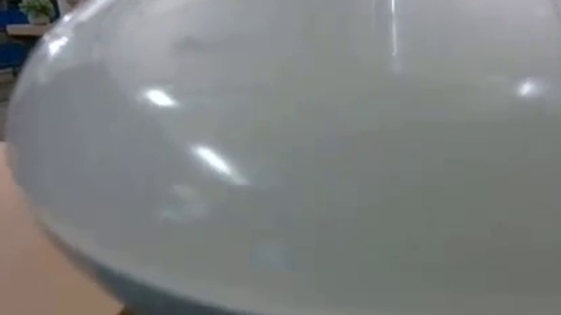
**Which would the camera see as farther away: point (11, 256) or point (83, 300)?**
Point (11, 256)

**Point (19, 284) is how far from point (83, 300)?**
10.5 centimetres

**Looking at this photo, what's the depth of point (19, 284)?**
59.2 centimetres

**What distance is point (16, 207) from the camera at?**
82.4 centimetres

**Give the 3D distance separating point (16, 207) and point (11, 256).**
18.7 centimetres

